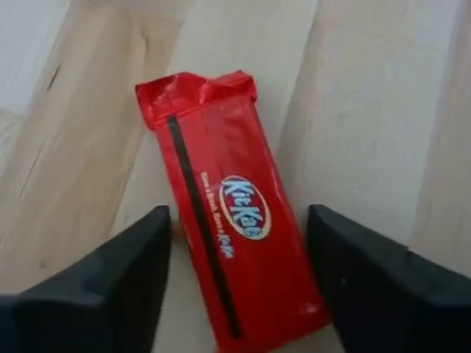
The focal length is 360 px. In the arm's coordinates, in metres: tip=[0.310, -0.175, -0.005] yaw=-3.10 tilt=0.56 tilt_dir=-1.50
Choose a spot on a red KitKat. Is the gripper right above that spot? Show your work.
Red KitKat: pixel (230, 216)
Going straight down, the gripper lands at: (240, 220)
Offset right in the picture ≈ -0.003 m
Offset up in the picture ≈ 0.000 m
Picture right, in the arm's axes = (cos(yaw), sin(yaw)) = (cos(-3.10), sin(-3.10)) = (-0.999, -0.042)
Picture up, in the arm's axes = (-sin(yaw), cos(yaw)) = (0.042, -0.999)
Move = offset right × picture right + offset up × picture up = -0.003 × (-0.999, -0.042) + 0.000 × (0.042, -0.999) = (0.003, 0.000) m
Target = tip + move = (0.310, -0.175) + (0.003, 0.000) = (0.313, -0.175) m
Length of the move = √(0.003² + 0.000²) = 0.003 m
Lined up (within 0.02 m)? 0.003 < 0.02, so yes
